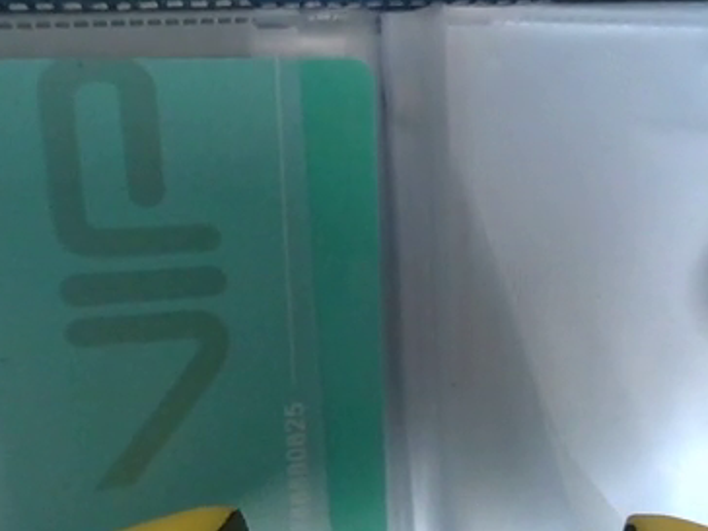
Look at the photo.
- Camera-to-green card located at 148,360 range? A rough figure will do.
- 106 millimetres
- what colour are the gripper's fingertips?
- yellow
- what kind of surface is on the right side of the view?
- a shiny, pale grey plastic-looking surface
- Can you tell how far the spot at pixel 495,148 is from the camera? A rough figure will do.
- 106 millimetres
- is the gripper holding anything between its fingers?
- no, nothing between them
